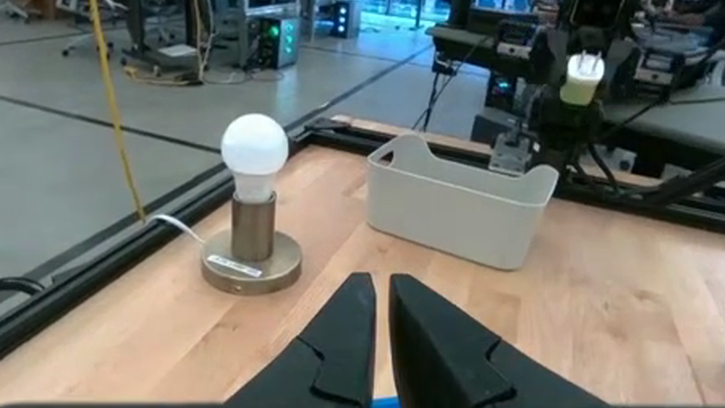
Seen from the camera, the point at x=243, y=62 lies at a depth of 16 feet.
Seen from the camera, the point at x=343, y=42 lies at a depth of 18 feet.
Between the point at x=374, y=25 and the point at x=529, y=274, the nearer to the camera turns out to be the point at x=529, y=274.
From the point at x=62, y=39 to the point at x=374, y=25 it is 10 feet.
